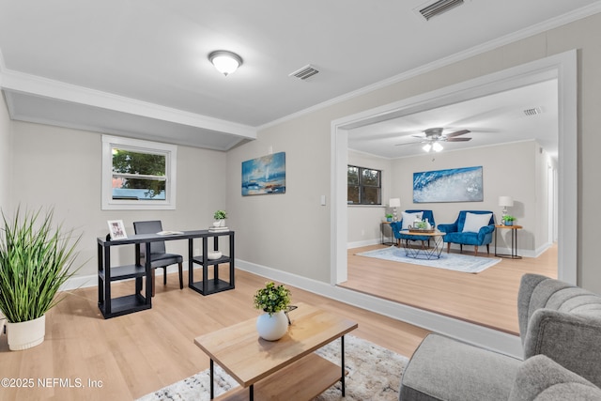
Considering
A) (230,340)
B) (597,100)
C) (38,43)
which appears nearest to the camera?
(230,340)

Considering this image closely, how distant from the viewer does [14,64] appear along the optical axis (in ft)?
8.58

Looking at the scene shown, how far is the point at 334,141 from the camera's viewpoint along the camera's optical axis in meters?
3.57

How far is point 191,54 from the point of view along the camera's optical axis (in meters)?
2.50

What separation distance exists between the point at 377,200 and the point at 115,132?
20.9 ft

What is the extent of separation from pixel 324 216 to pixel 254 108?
5.90 ft

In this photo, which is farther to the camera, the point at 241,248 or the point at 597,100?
the point at 241,248

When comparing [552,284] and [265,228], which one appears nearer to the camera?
[552,284]

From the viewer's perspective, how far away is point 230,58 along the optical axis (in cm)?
249

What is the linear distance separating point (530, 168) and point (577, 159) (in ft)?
16.5

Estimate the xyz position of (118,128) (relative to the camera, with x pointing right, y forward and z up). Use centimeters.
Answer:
(-272, 418, 108)

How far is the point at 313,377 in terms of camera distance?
1750mm

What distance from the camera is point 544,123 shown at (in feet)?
15.5

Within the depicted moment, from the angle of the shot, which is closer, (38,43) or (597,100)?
(597,100)

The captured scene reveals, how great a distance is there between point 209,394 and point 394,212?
7.19 meters

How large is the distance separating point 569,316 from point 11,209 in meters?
5.14

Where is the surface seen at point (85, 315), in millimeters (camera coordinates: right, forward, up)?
(-2268, 2957, -1211)

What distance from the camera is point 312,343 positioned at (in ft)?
5.13

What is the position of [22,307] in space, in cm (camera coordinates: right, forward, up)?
(-220, 221, -85)

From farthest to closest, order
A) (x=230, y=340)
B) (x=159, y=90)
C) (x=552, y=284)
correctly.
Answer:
(x=159, y=90) > (x=230, y=340) > (x=552, y=284)

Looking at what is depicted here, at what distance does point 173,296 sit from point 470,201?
667cm

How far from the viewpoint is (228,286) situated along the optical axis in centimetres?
388

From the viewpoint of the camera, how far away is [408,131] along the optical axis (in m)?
5.28
